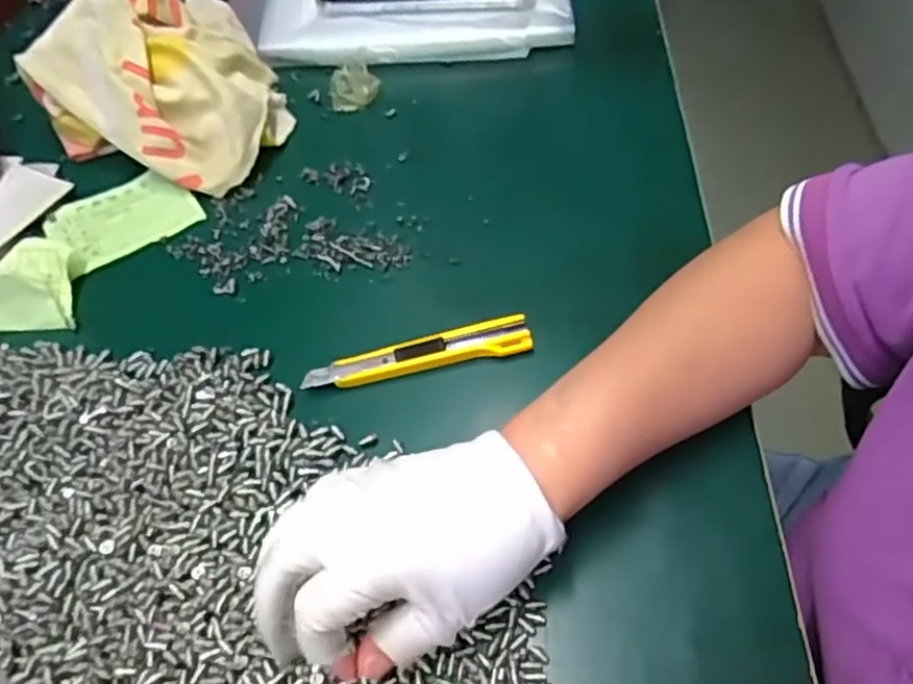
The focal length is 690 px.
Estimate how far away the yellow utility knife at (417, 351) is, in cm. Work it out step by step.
Edges: (304, 377), (531, 332)
Real span parallel to the image plane ≈ 13.2 cm
Span in pixels = √((531 − 304)² + (377 − 332)²) = 231 px
Distance = focal length × real span ÷ span in pixels = 690 × 13.2 ÷ 231 = 39.4 cm
